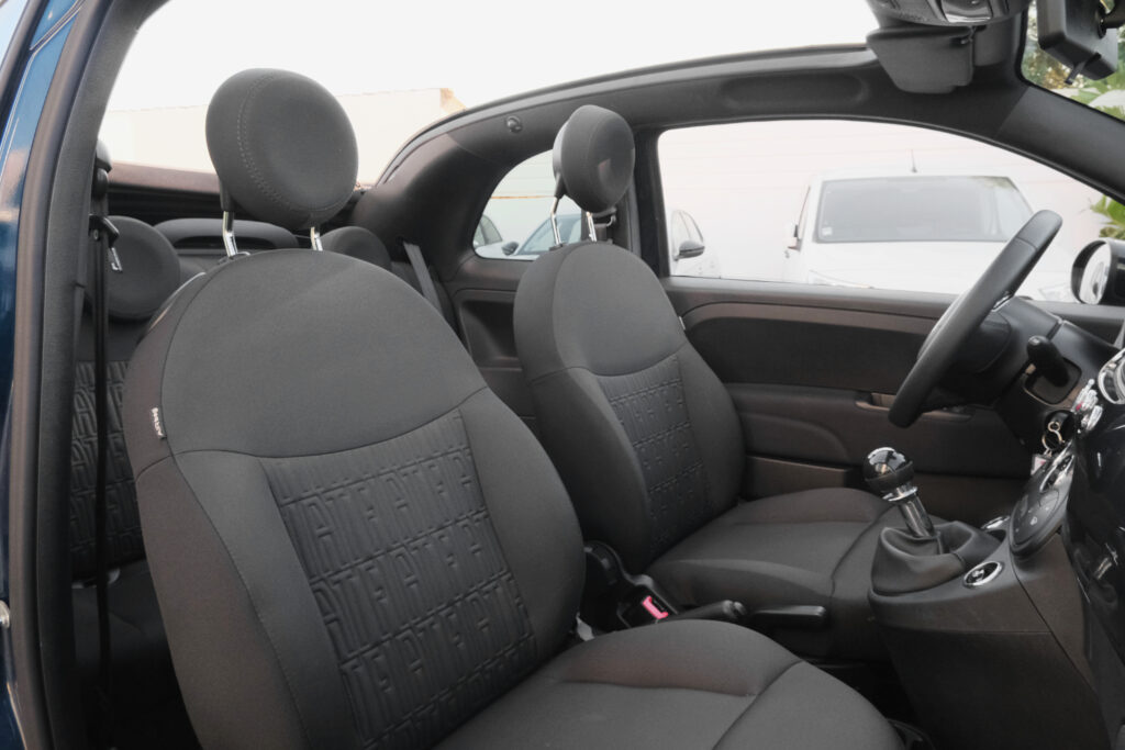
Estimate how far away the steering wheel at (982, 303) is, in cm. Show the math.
Opposite edges: (1048, 210), (891, 421)
Real span ≈ 39.5 cm
Apparent span = √((1048 − 891)² + (421 − 210)²) = 263 px
Focal length ≈ 720 px
Depth = focal length × real span ÷ apparent span = 720 × 39.5 ÷ 263 = 108.1 cm
